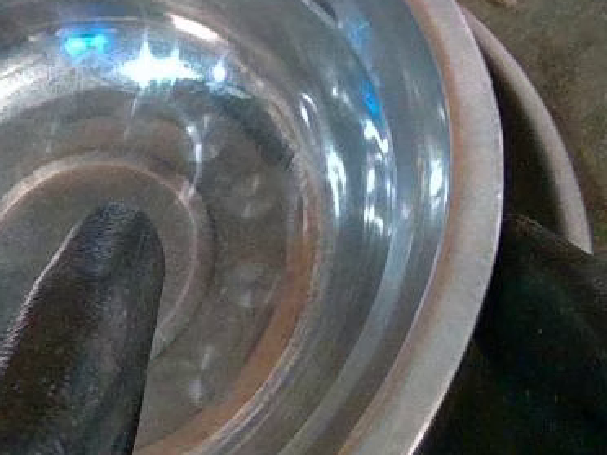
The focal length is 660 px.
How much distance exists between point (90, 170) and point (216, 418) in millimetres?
68

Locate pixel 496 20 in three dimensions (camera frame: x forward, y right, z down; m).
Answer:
(0.175, 0.051, -0.055)

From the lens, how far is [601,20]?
6.81 inches

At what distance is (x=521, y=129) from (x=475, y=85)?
0.088 feet

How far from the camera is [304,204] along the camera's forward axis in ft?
0.475

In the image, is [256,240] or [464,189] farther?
[256,240]

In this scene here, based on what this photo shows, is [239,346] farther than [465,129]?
Yes

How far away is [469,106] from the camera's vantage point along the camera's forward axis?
97 millimetres

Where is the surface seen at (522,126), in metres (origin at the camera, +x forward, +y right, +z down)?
(0.122, 0.040, -0.019)

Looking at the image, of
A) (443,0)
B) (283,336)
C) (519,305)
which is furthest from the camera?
(283,336)

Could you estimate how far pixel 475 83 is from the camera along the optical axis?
9.9cm

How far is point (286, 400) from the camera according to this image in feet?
0.401

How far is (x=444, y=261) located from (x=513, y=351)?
0.014m

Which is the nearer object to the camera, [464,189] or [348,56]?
[464,189]

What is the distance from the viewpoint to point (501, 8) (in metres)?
0.177

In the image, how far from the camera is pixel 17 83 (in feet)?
0.516

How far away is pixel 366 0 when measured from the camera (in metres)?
0.120

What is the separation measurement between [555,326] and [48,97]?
131 millimetres

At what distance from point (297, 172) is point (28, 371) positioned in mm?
93

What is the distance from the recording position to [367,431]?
2.98 inches

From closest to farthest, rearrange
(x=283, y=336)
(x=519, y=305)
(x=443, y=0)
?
(x=519, y=305), (x=443, y=0), (x=283, y=336)

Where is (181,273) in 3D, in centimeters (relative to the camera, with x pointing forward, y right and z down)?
(14.7, -2.7, 1.0)

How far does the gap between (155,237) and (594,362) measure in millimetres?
57
